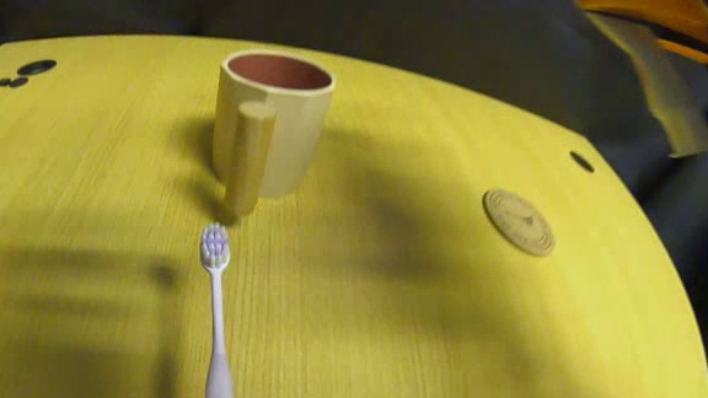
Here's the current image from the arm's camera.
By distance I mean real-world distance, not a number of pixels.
- Estimate the distance that separates point (x=199, y=354) and point (x=178, y=364).
- 0.013 m.
- please estimate depth for point (x=199, y=354)
Options: 0.380 m | 0.082 m | 0.176 m | 0.038 m
- 0.176 m
- Give me the depth of point (x=178, y=364).
Options: 0.167 m | 0.312 m
- 0.167 m
- What depth would a depth sensor at the camera report for point (x=110, y=342)?
Options: 0.161 m | 0.098 m
- 0.161 m
- Depth to point (x=473, y=70), please.
Options: 1.255 m | 0.583 m
- 0.583 m
- Any idea how far point (x=274, y=33) is from point (x=341, y=149)?
Options: 1.695 m | 0.926 m | 0.277 m | 0.506 m
- 0.277 m
- Depth to point (x=274, y=33), please.
Options: 0.257 m | 0.516 m | 0.128 m | 0.064 m
- 0.516 m
